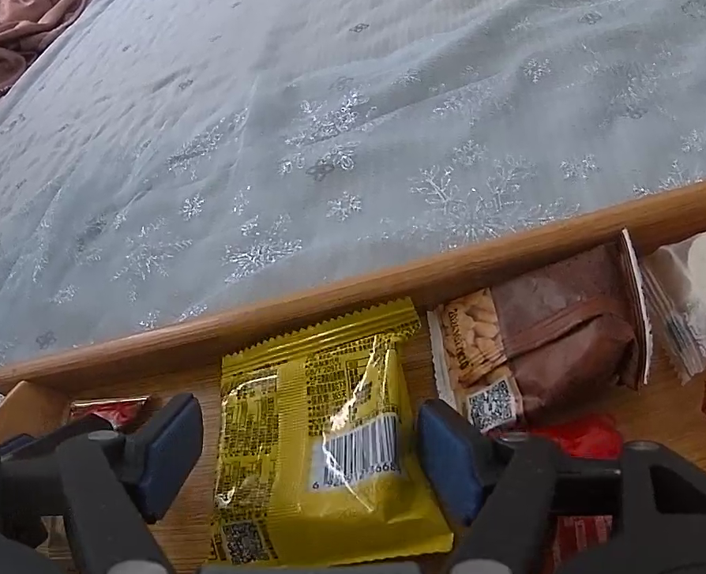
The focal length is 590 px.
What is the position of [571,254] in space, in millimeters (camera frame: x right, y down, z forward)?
(69, -10, 178)

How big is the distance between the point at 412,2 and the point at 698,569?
0.413m

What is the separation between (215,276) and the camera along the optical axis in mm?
265

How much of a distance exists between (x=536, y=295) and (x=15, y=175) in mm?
488

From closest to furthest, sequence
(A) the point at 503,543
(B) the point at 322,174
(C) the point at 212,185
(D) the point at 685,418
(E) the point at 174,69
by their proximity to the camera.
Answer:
(A) the point at 503,543, (D) the point at 685,418, (B) the point at 322,174, (C) the point at 212,185, (E) the point at 174,69

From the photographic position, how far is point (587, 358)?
0.152m

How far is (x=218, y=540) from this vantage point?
15.6 cm

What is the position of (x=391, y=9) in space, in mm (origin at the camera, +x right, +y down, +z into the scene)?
(30, -203, 399)

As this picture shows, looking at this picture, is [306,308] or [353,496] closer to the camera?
[353,496]

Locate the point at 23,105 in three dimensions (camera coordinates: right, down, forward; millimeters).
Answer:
(-419, -231, 644)

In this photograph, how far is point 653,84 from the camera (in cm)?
24.2

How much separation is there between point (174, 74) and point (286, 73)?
0.154 metres

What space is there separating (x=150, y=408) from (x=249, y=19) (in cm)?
41.0

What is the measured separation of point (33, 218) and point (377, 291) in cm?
27.0

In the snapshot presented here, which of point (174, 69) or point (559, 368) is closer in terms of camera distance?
point (559, 368)

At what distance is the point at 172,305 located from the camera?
26.2cm

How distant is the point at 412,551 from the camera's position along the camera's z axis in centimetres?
14.0

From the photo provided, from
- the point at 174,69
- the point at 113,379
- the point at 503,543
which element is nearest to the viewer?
the point at 503,543

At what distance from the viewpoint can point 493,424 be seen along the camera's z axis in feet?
0.522

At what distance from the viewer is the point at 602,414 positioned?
0.152m

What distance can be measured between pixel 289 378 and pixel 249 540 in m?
0.054

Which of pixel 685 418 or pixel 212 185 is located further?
pixel 212 185

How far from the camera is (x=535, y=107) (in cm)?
25.9
